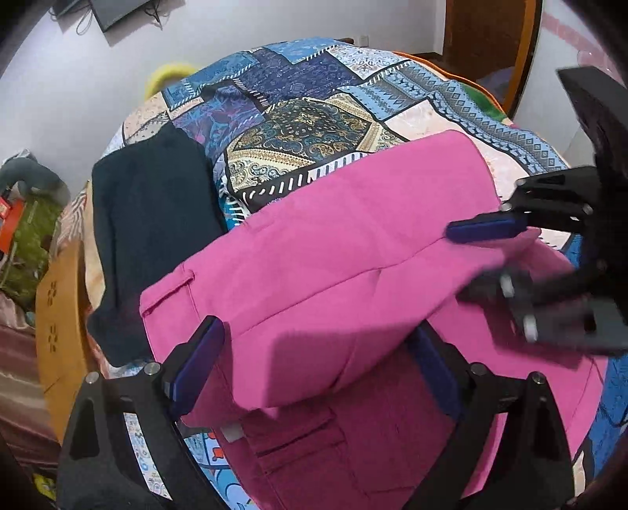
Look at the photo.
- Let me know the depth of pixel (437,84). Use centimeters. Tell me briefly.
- The depth of pixel (437,84) is 31.5 centimeters.
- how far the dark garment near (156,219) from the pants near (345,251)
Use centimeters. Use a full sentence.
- The estimated distance from the pants near (345,251) to the dark garment near (156,219) is 23.4 centimeters.
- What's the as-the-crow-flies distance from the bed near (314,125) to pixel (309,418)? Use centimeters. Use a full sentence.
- The 3D distance between the bed near (314,125) and pixel (309,418) comes to 29.8 centimeters.
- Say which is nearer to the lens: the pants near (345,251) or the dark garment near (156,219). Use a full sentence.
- Of the pants near (345,251) and the dark garment near (156,219), nearest the camera position is the pants.
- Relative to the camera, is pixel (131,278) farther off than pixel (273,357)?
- yes
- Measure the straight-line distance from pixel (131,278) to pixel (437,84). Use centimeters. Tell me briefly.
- Between pixel (131,278) and pixel (437,84), the distance is 56.0 centimeters.
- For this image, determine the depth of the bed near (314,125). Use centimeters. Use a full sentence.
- From the lens, the bed near (314,125) is about 27.3 centimeters away.
